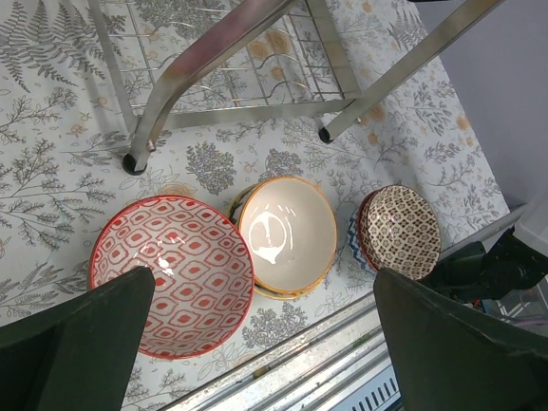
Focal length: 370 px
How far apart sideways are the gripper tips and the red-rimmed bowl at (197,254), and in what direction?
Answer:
60 mm left.
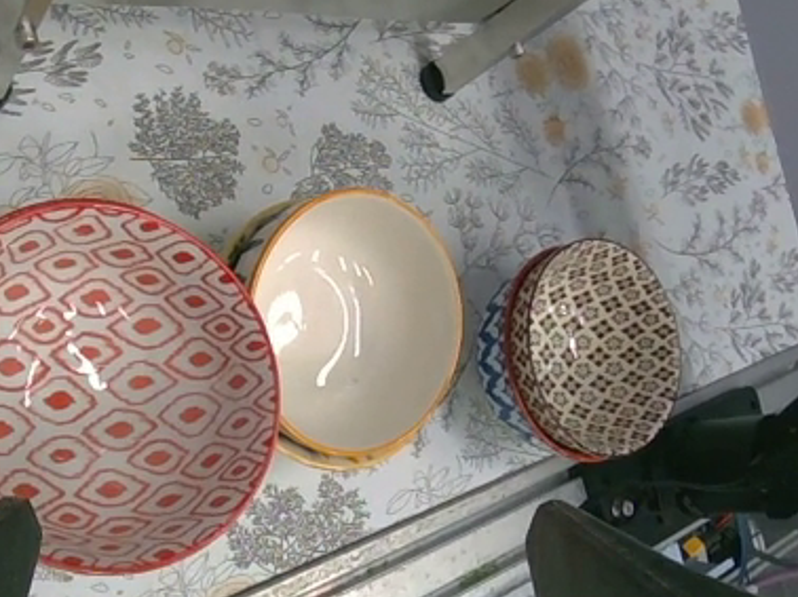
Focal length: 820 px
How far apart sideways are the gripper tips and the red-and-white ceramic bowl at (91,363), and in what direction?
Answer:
72 mm left.
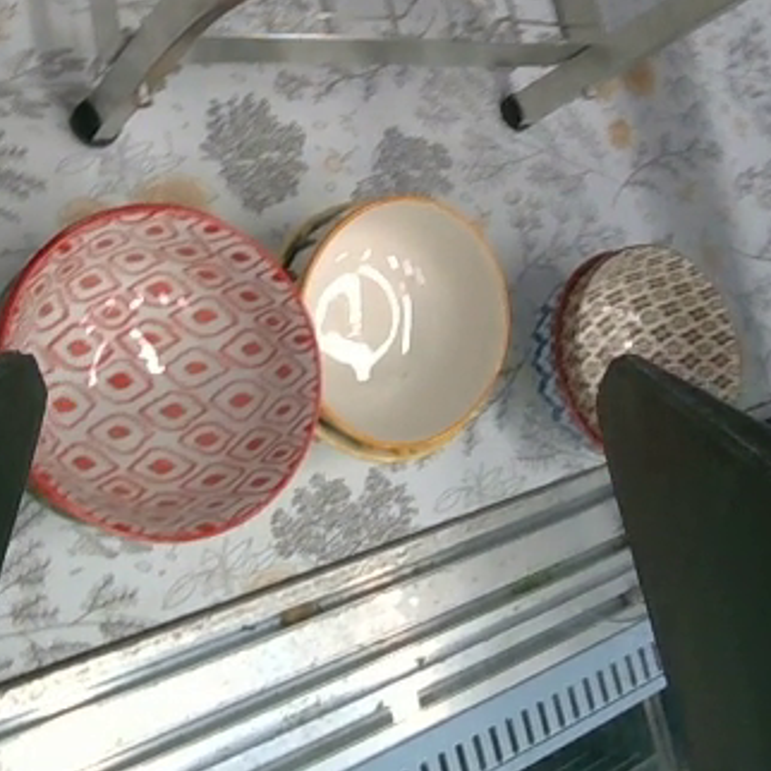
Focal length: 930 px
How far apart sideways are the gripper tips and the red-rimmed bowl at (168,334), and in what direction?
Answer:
65 mm left.
